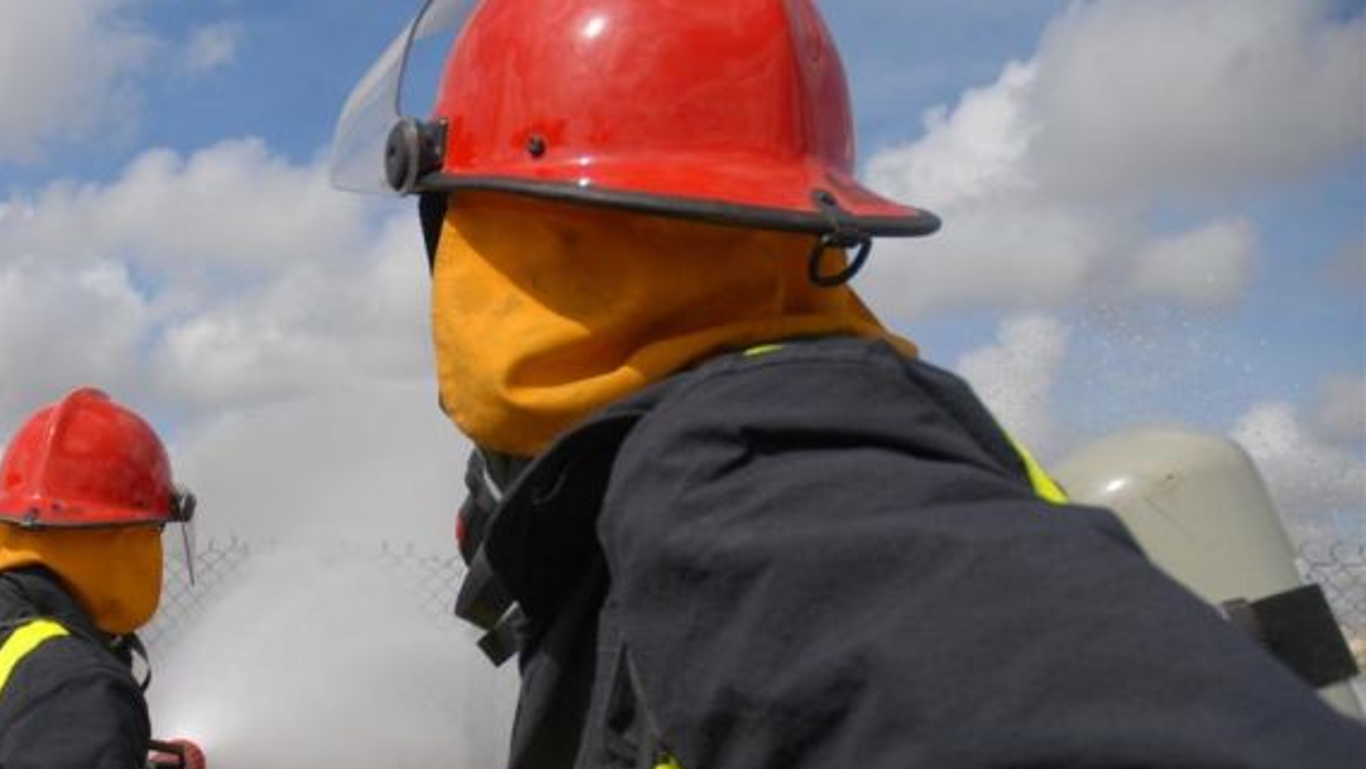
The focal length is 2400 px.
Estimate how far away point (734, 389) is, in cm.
137.7
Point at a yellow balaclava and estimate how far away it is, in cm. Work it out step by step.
Pixel: (602, 307)
Endpoints: (434, 327), (847, 288)
Apparent span = sqrt((847 - 434)^2 + (327 - 288)^2) = 415 px
True span ≈ 28.3 cm
Depth = focal length * true span / apparent span = 2400 * 28.3 / 415 = 163.7 cm
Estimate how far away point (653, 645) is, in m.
1.361
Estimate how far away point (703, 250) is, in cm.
161.9
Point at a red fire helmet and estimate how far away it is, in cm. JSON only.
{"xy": [85, 470], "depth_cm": 368.5}
